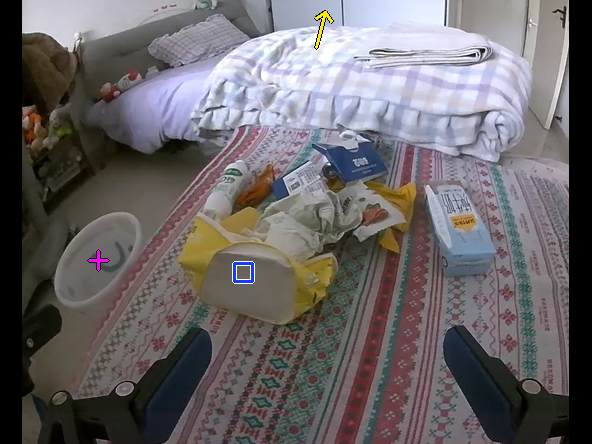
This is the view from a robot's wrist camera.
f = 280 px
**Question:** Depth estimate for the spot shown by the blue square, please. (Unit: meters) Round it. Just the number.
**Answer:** 0.19

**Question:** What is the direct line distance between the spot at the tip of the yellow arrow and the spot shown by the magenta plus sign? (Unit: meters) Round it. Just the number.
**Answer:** 2.56

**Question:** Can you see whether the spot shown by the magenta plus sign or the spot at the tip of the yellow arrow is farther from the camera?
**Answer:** spot at the tip of the yellow arrow

